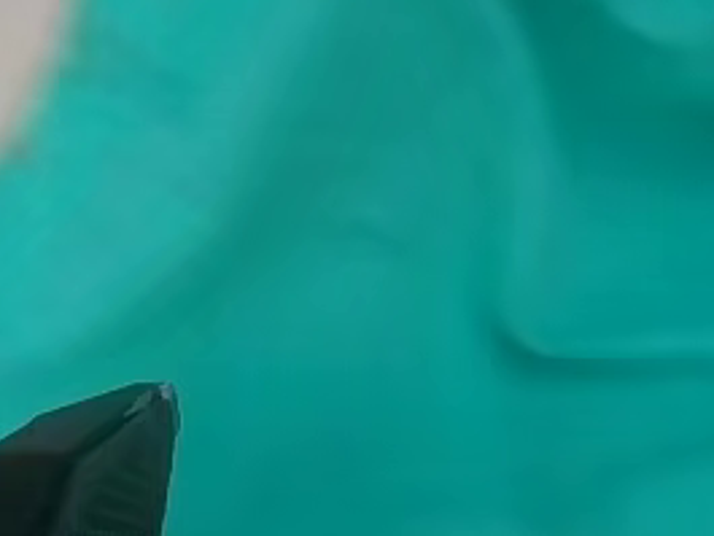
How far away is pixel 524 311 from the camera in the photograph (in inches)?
8.53

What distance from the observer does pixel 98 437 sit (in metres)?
0.083

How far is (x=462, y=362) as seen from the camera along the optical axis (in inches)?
8.23

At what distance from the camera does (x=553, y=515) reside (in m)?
0.188

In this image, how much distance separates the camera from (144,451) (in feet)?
0.306
